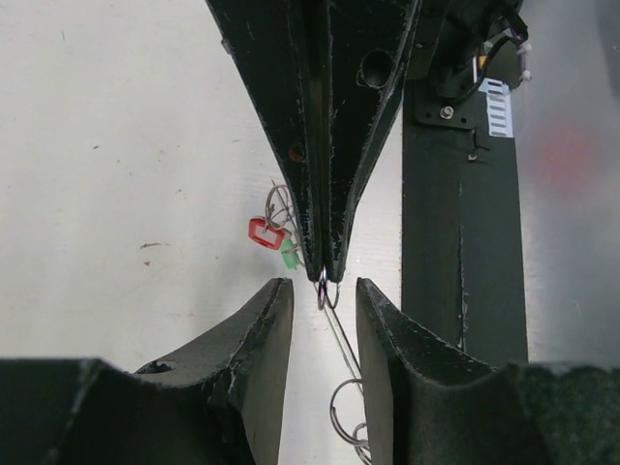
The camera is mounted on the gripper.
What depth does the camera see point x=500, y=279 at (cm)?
41.3
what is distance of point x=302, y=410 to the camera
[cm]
35.8
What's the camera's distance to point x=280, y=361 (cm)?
11.0
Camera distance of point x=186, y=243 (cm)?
38.2
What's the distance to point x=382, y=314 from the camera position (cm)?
10.5
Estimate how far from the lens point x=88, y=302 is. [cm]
35.8
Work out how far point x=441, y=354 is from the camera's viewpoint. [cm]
8.0
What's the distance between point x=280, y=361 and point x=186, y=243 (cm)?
29.2
